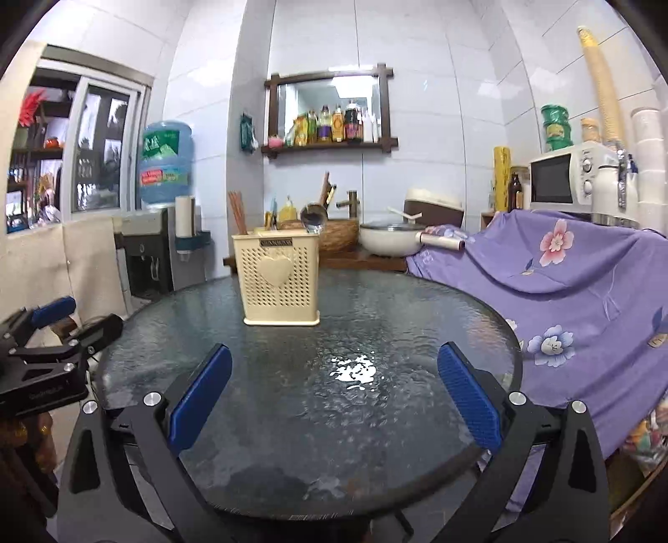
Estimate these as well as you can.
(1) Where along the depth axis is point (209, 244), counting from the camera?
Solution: 1097 millimeters
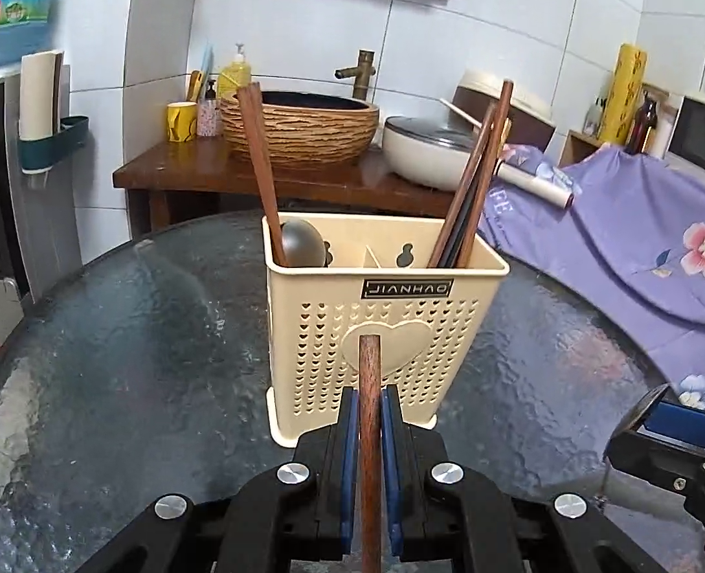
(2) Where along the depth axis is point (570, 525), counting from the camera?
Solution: 54 millimeters
